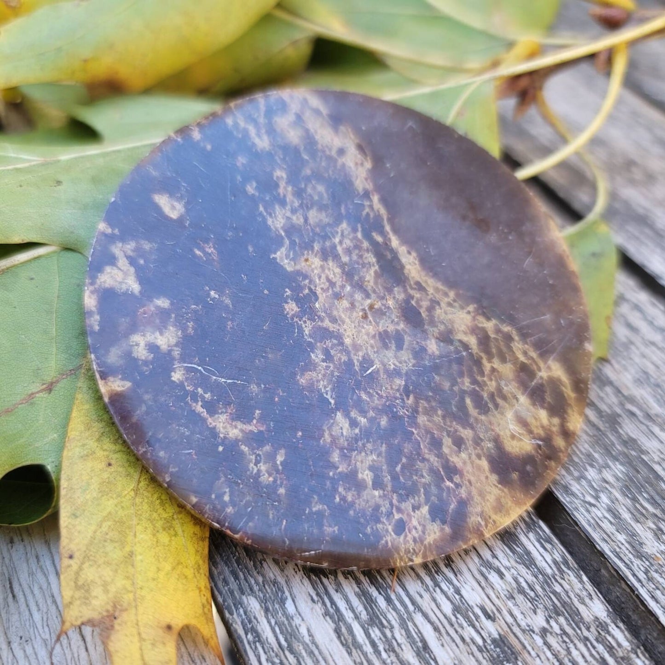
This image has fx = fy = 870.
To grasp the round stone disc located at column 336, row 330, the gripper must open about 8.8cm.
